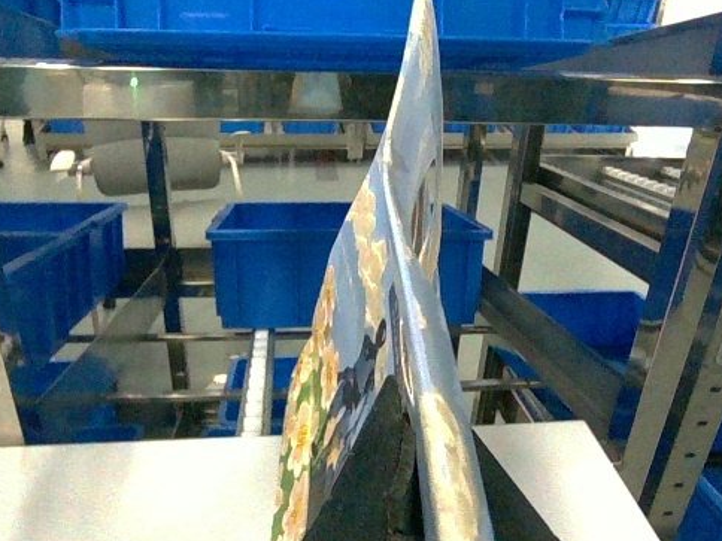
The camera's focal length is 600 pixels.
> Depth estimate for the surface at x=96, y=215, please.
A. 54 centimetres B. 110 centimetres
B
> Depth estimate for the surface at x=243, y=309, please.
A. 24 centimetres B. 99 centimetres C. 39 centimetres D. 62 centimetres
B
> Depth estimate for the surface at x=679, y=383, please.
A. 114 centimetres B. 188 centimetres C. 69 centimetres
C
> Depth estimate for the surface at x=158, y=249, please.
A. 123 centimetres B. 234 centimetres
A
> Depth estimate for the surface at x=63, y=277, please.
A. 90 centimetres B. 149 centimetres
A
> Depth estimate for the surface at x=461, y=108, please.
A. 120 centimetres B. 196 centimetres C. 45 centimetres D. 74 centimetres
C
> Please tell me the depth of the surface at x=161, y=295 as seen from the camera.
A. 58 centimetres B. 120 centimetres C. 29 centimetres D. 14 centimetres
B
